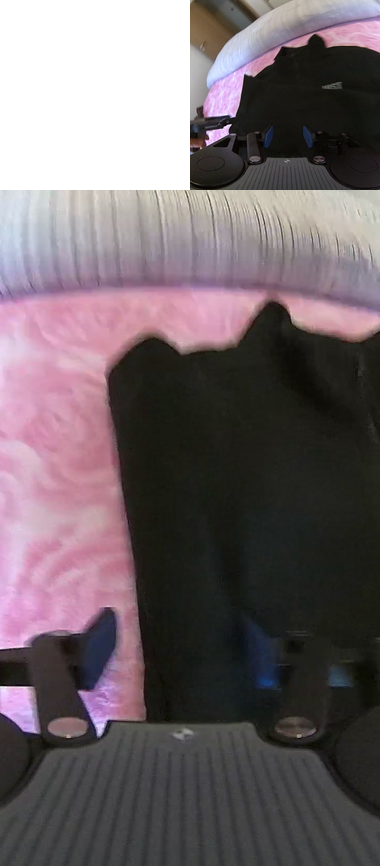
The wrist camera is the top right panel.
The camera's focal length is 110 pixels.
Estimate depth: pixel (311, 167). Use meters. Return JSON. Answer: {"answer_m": 0.048}
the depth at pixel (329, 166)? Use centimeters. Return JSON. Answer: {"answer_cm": 4.8}
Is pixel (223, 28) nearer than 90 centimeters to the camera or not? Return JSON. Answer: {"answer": false}
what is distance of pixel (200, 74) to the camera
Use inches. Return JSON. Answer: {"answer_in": 51.4}
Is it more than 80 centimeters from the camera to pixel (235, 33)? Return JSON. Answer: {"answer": true}
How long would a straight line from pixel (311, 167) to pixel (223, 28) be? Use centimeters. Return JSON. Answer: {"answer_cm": 223.1}
